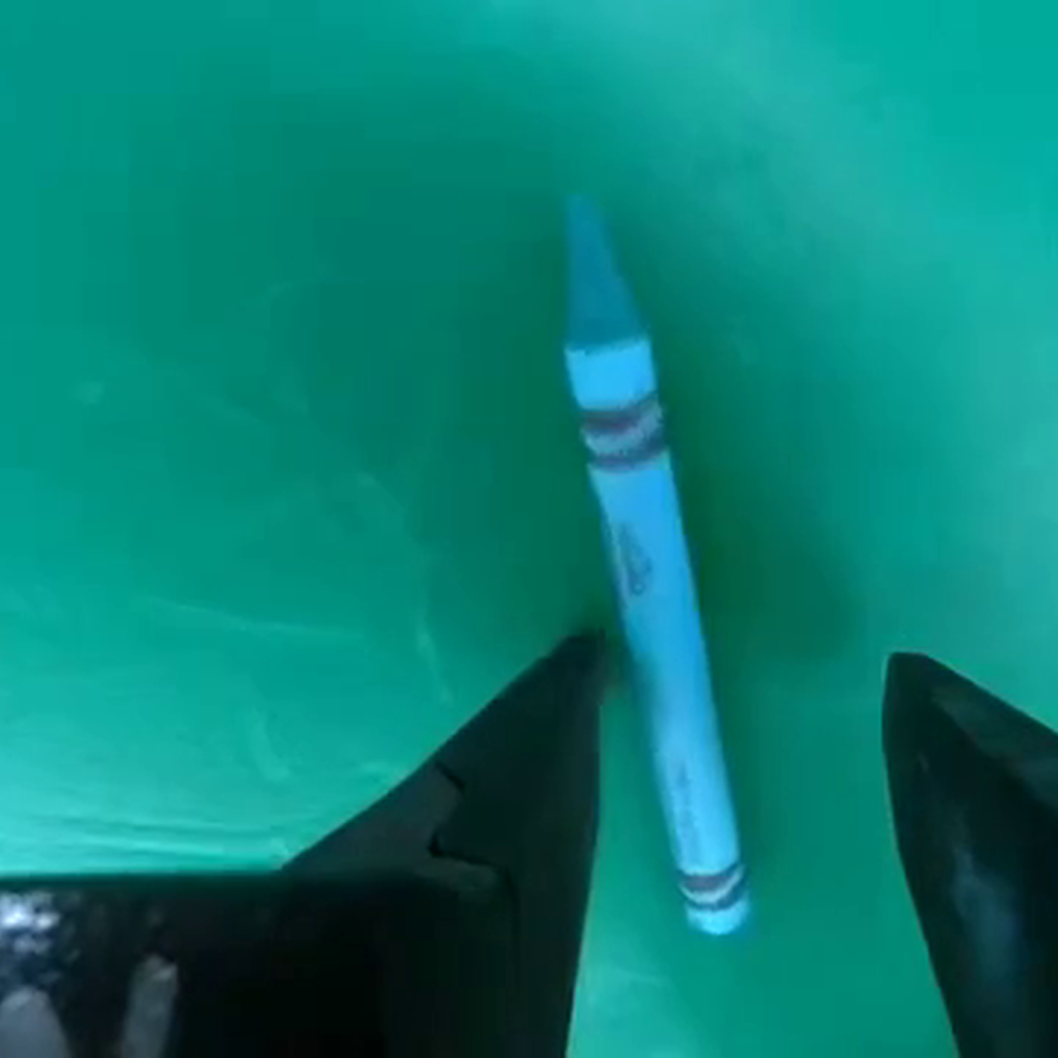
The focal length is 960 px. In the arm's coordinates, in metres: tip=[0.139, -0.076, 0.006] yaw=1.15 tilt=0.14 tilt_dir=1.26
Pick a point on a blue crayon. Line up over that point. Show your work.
Blue crayon: pixel (648, 574)
Going straight down, the gripper lands at: (720, 636)
Error right in the image ≈ -0.011 m
Error up in the image ≈ 0.013 m
Image right, in the arm's axes = (cos(yaw), sin(yaw)) = (cos(1.15), sin(1.15)) = (0.408, 0.913)
Image up, in the arm's axes = (-sin(yaw), cos(yaw)) = (-0.913, 0.408)
Move = error right × image right + error up × image up = -0.011 × (0.408, 0.913) + 0.013 × (-0.913, 0.408) = (-0.016, -0.005) m
Goal = tip + move = (0.139, -0.076) + (-0.016, -0.005) = (0.123, -0.081) m
Length of the move = √((-0.016)² + (-0.005)²) = 0.017 m
Lined up before moving (within 0.02 m)? 0.017 < 0.02, so yes
